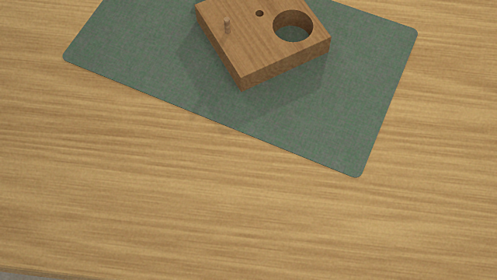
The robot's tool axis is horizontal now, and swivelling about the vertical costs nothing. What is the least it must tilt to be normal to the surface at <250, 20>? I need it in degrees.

90°.

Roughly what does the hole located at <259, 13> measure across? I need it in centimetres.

1 centimetre.

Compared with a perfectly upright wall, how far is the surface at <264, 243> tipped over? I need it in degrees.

90°.

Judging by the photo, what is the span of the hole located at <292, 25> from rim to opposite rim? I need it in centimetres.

5 centimetres.

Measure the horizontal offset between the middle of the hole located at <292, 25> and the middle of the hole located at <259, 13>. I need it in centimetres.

5 centimetres.

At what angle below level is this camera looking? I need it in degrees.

63°.

